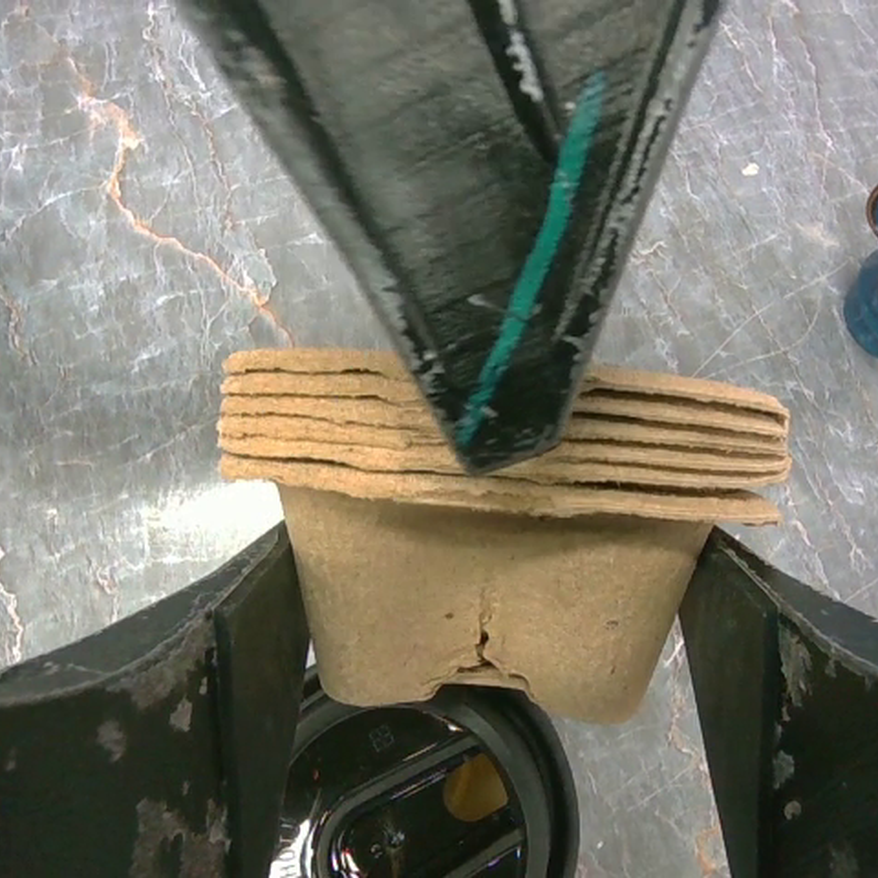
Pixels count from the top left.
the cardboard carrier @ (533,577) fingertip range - 3.4 centimeters
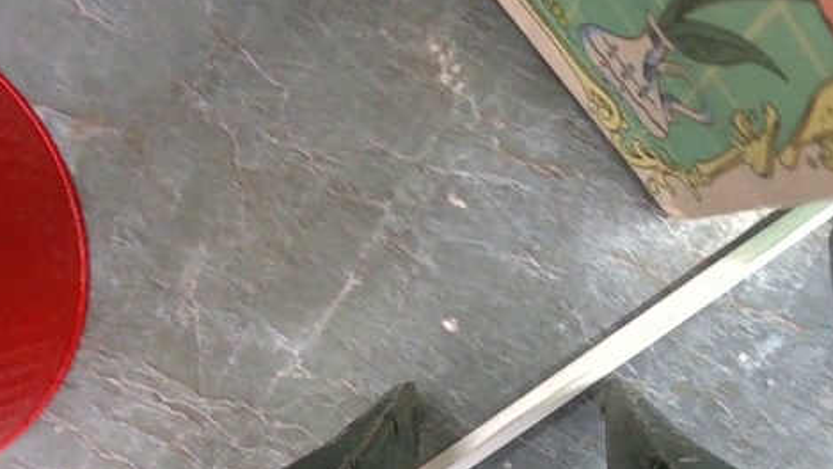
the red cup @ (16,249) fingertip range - 9.9 centimeters
